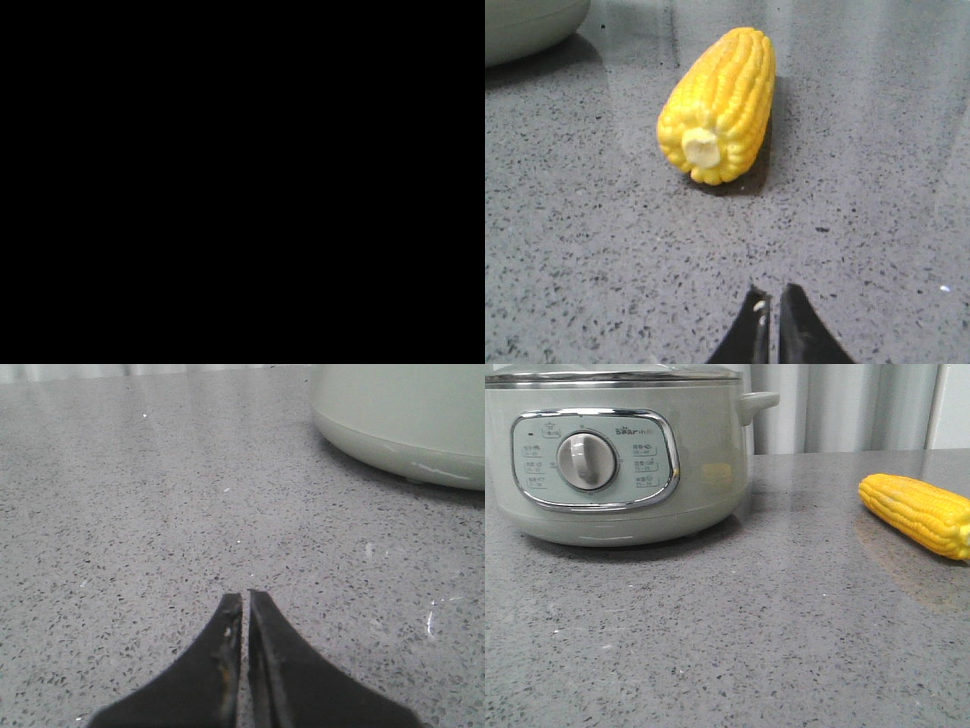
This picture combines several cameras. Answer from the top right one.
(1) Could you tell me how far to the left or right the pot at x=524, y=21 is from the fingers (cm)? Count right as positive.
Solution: -16.8
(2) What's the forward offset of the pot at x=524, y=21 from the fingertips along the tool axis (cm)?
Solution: 23.0
